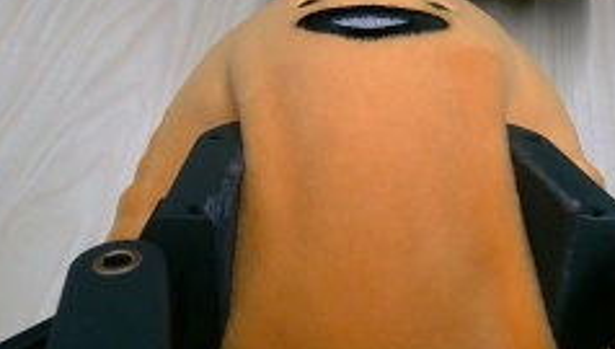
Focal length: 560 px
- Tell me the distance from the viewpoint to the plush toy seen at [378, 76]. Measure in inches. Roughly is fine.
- 4in
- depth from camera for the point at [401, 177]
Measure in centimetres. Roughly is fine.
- 9cm
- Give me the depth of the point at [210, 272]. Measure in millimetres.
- 77mm
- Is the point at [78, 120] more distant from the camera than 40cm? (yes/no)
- No
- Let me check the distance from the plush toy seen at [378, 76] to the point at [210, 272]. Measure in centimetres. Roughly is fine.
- 4cm
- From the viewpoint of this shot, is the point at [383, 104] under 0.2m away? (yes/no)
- Yes
